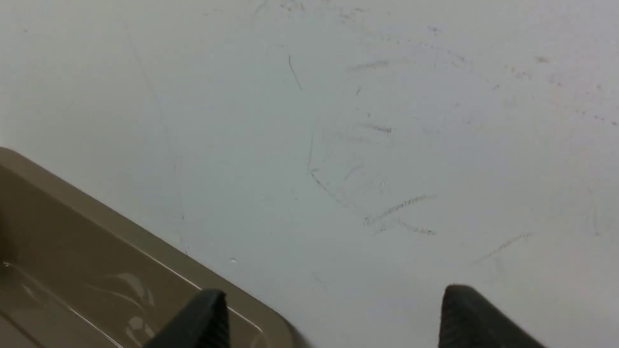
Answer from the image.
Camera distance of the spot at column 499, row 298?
21.9 centimetres
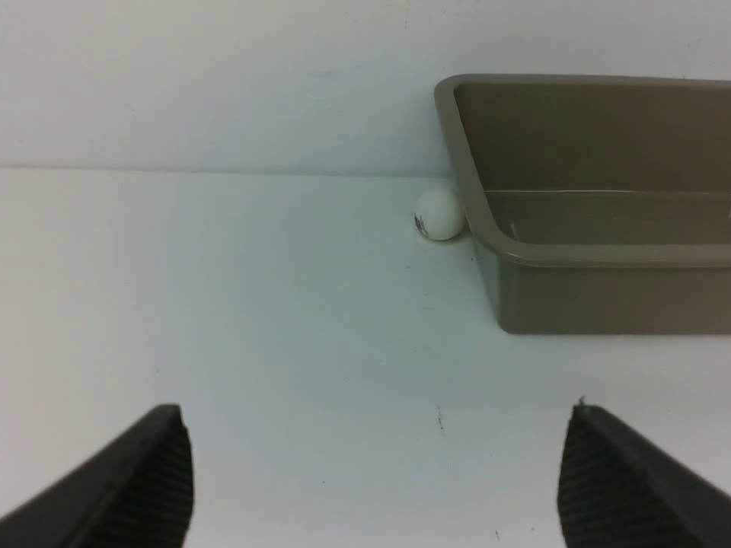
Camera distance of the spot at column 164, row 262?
49.1 centimetres
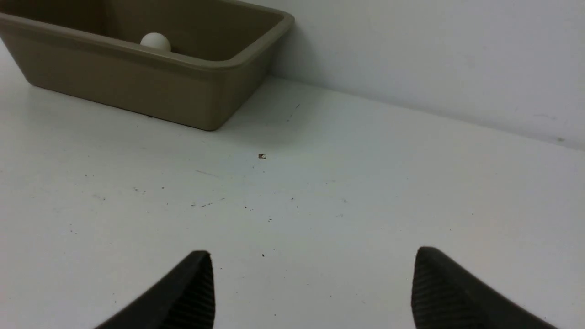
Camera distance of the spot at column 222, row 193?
38.0 centimetres
